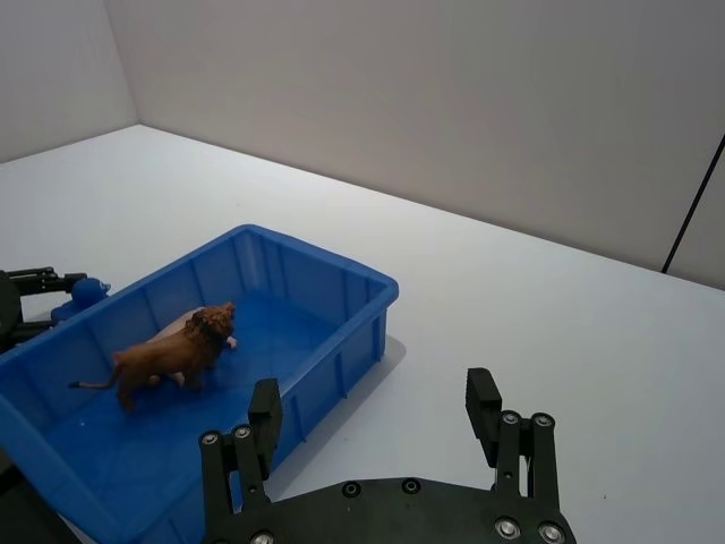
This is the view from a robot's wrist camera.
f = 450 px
Q: I want to know how far the spot at pixel (86,418) is from the camera. I need it in cm.
A: 33.1
Q: camera to the spot at pixel (610,300) distance pls
I need it in cm.
A: 43.3
Q: Would the spot at pixel (84,440) be more than 40 cm from the camera in this shot? Yes or no?
A: No
Q: the spot at pixel (493,115) further from lens than the spot at pixel (374,381)
Yes or no?
A: Yes
Q: Compared to the spot at pixel (486,315), how much farther from the lens is the spot at pixel (160,18)? I need it in cm.
A: 32.1
